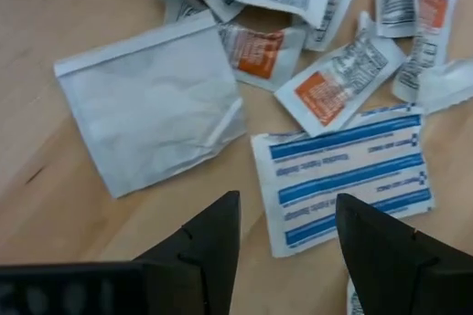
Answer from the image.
To grasp the plain white packet at pixel [152, 100], the gripper must open about 7 cm.
The distance from the camera to the plain white packet at pixel [152, 100] is 13 cm.
